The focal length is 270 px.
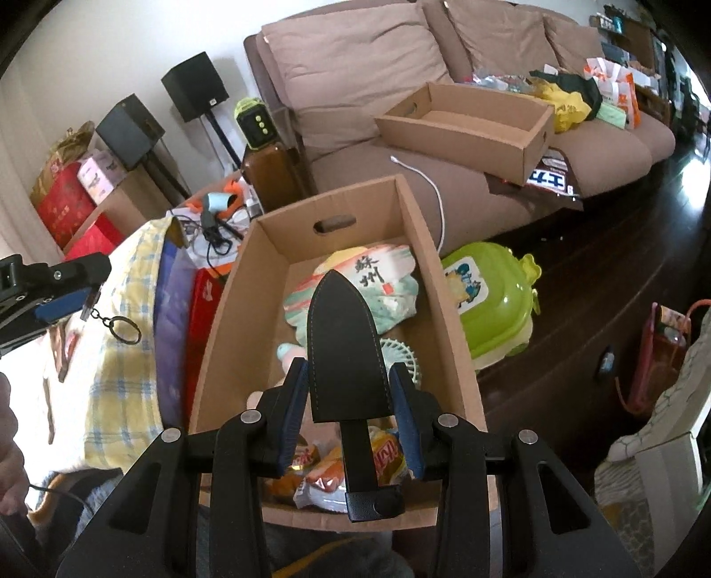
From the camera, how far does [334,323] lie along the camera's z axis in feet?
0.456

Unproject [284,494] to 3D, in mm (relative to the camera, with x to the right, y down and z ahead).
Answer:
(-62, 192, 207)

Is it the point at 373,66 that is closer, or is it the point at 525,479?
the point at 525,479

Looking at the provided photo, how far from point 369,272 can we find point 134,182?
0.874 metres

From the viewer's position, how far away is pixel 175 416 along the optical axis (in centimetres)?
22.4

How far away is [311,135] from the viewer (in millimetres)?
676

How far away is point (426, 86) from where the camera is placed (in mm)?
568

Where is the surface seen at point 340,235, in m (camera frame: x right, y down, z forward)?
(-0.013, -0.096, 0.434)

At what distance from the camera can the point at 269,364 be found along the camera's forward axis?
0.348m

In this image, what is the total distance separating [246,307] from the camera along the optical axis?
335 millimetres

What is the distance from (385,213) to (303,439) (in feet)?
1.068

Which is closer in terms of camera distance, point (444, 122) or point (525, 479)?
point (525, 479)

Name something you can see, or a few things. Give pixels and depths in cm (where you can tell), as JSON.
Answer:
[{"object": "green mini fan", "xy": [402, 356]}, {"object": "keyring", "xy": [125, 330]}, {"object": "black leather sheath", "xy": [342, 338], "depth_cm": 13.3}, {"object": "snack packets", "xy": [329, 478], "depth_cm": 15.5}, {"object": "open cardboard box", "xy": [231, 311], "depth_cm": 30.2}, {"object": "sofa", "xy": [378, 67], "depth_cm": 58.5}]

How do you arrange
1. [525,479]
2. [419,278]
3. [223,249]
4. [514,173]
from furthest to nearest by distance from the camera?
[223,249], [514,173], [419,278], [525,479]

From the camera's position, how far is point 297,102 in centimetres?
63.9

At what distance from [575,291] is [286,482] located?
90.1 cm

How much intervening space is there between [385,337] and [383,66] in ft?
2.510

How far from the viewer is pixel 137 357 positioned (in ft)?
0.662
